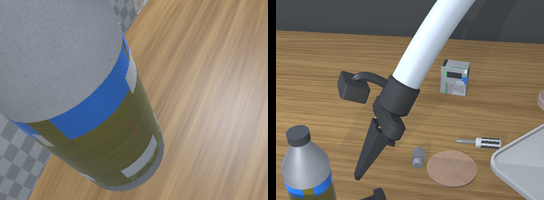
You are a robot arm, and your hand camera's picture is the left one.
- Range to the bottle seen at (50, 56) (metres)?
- 0.082 metres.
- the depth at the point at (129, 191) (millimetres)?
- 187 millimetres.
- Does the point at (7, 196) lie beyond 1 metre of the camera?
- No.
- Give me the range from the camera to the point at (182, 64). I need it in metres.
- 0.235 metres.
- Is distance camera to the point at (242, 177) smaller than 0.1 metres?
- No.
